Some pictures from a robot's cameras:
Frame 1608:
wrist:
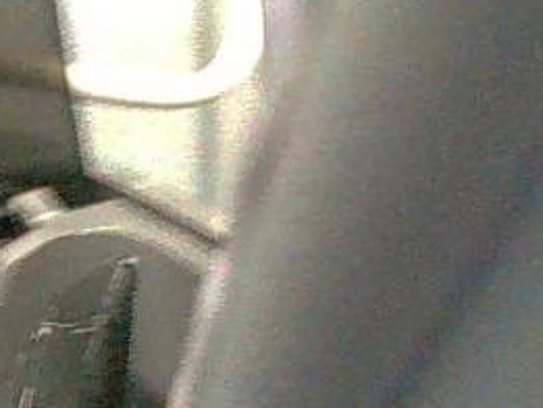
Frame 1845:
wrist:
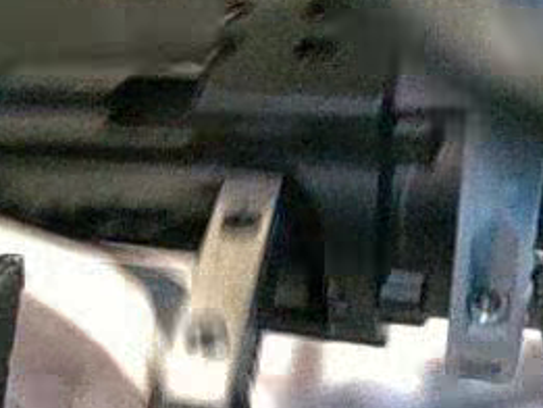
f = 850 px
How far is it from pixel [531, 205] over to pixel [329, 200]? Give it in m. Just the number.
0.027
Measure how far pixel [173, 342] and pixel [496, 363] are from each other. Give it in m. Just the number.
0.047
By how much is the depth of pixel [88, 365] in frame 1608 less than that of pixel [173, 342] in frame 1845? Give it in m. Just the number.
0.035
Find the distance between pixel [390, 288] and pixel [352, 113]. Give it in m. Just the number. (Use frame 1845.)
0.028
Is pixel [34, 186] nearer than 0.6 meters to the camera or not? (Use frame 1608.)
yes
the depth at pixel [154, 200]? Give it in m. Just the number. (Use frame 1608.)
0.389
